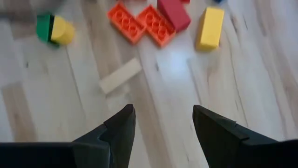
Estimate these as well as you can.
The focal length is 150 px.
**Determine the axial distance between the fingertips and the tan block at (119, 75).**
5.8 inches.

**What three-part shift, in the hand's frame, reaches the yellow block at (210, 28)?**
Right: 3.3 inches, up: 2.2 inches, forward: 6.4 inches.

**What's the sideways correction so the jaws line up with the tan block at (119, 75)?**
Left: 2.5 inches.

